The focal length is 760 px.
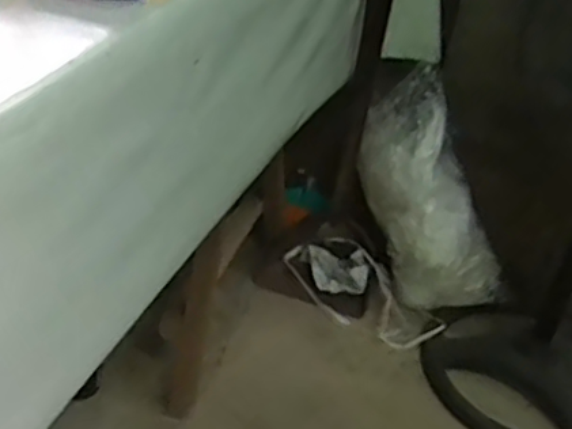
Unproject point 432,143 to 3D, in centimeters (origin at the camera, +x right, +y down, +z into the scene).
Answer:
(30.3, -14.7, 159.0)

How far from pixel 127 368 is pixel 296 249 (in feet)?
1.70

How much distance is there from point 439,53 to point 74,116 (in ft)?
4.05

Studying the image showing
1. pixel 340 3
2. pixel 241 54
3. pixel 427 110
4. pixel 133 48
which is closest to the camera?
pixel 133 48

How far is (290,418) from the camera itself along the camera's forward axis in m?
1.32

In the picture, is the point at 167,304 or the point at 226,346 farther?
the point at 226,346

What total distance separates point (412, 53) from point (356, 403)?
73.5 cm

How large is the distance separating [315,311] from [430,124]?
0.46 meters

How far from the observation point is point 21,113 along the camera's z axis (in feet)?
1.64

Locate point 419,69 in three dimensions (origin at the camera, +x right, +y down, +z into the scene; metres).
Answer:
(0.264, -0.287, 1.523)

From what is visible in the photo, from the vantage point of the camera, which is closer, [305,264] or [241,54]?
[241,54]

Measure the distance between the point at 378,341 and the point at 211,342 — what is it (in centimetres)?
38.1

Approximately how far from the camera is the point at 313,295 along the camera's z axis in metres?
1.73

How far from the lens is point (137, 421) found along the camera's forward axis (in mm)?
1399

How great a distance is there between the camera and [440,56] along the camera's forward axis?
167.9 centimetres

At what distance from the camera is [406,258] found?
5.379 feet

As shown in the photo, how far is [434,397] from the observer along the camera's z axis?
147.5cm

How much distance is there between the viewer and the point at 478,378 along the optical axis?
4.807 ft

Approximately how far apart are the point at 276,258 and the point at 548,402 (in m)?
0.64

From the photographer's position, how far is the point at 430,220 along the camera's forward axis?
1576 millimetres

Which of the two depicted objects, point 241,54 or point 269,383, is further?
point 269,383

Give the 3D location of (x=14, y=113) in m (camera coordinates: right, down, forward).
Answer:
(-0.180, -0.067, 0.496)

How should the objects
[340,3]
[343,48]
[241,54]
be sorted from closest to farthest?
[241,54], [340,3], [343,48]
